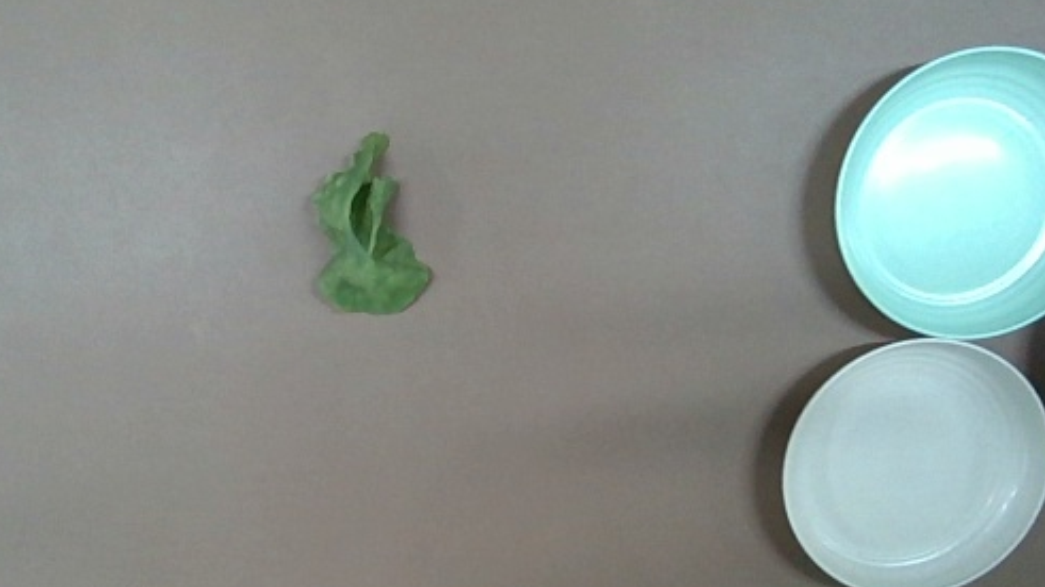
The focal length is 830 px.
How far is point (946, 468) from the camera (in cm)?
61.9
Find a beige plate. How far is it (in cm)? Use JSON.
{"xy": [920, 471], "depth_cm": 62.0}
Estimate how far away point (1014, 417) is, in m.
0.60
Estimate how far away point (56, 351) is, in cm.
61.3
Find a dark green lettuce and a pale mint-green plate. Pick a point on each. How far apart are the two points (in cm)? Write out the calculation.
Dark green lettuce: at (369, 228), depth ≈ 56.4 cm
Pale mint-green plate: at (973, 190), depth ≈ 58.3 cm
Difference in the image plane ≈ 43.1 cm
Depth difference = 58.3 - 56.4 = 1.9 cm
Total distance = √(difference in the image plane² + depth difference²) = √(43.1² + 1.9²) = 43.1 cm
